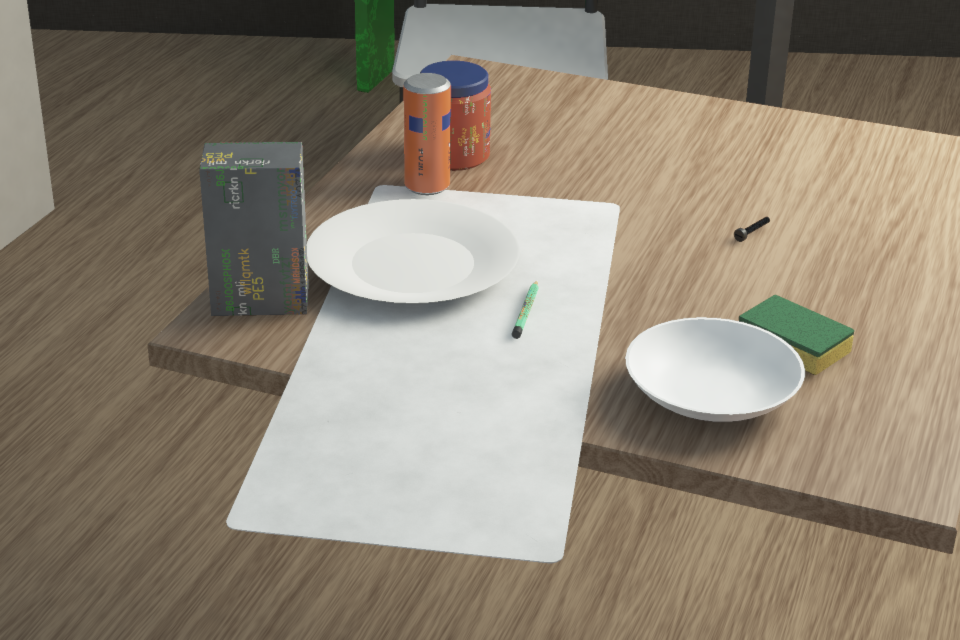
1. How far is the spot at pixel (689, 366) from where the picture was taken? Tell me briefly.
Around 5.3 feet.
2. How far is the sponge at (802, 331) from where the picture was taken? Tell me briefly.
Around 5.4 feet.
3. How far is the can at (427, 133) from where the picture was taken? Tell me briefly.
Around 6.2 feet.
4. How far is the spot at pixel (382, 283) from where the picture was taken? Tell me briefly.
Around 5.7 feet.
